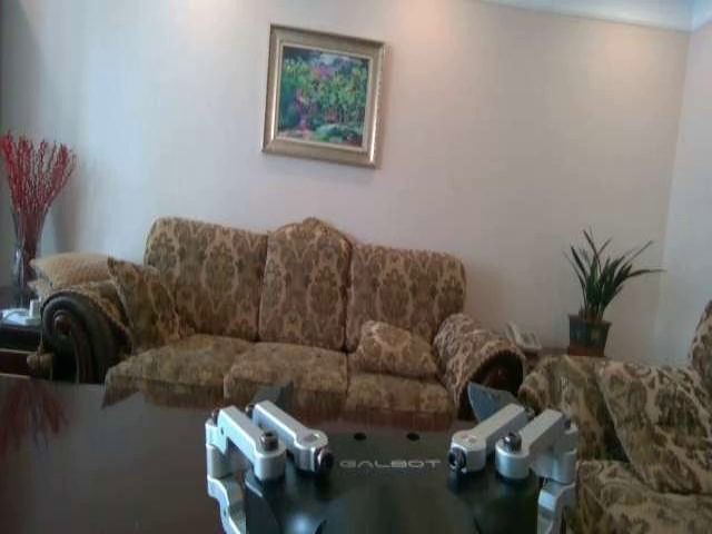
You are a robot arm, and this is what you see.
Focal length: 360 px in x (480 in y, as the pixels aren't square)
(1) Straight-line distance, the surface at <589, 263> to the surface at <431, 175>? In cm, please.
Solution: 129.7 cm
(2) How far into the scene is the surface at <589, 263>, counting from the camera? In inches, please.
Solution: 105.2 in
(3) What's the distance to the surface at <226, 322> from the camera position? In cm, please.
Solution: 220.1 cm
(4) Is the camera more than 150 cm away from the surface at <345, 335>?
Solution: Yes
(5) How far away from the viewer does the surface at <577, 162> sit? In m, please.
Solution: 2.637 m
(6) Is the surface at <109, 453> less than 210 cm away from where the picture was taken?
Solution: Yes
